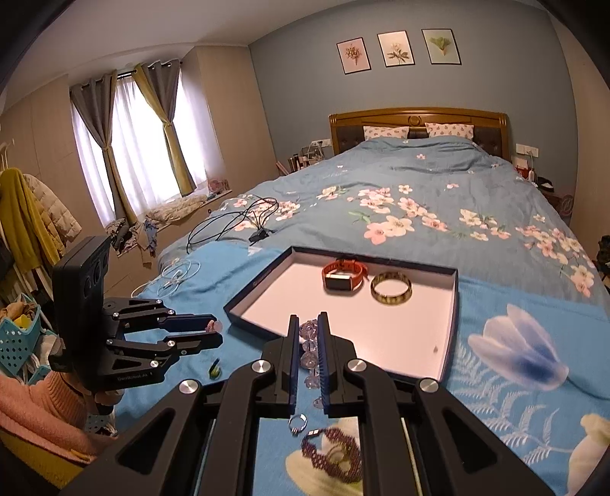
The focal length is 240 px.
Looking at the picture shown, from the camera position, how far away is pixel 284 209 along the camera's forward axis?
105.8cm

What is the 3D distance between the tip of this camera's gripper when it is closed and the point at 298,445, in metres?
0.145

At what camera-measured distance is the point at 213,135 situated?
2157 mm

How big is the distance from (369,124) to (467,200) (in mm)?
1585

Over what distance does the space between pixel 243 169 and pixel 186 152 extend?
0.740 meters

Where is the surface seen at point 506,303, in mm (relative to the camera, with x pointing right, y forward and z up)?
(288, 242, -56)

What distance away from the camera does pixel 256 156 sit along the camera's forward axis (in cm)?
267.4

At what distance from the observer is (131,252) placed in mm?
1680

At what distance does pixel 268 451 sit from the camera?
17.2 cm

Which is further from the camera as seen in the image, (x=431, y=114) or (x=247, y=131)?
(x=247, y=131)

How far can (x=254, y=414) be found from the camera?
6.1 centimetres

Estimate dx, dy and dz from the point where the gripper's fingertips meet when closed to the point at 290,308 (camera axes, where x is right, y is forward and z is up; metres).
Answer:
(-0.025, 0.216, -0.030)

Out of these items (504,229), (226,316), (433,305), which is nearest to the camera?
(433,305)

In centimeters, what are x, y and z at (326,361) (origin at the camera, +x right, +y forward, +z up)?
(0.8, 8.3, -3.7)

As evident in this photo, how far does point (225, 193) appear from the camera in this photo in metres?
2.438

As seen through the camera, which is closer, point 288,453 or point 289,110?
point 288,453

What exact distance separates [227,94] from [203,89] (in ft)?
1.063

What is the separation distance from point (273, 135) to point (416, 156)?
2.013 metres

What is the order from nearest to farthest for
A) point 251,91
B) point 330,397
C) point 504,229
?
1. point 330,397
2. point 504,229
3. point 251,91

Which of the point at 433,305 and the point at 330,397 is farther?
the point at 433,305

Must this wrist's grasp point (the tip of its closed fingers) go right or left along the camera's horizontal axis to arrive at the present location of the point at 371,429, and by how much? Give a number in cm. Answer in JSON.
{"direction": "right", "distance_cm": 1.7}

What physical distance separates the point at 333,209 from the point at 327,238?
0.149 meters

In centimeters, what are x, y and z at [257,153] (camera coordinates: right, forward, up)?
(-61.6, 266.6, 138.4)

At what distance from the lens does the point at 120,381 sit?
11.6cm

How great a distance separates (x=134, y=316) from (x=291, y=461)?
209 mm

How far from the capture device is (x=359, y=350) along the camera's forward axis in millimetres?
260

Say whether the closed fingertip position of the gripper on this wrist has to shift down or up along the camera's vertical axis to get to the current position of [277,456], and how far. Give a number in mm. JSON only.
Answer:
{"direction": "down", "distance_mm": 146}
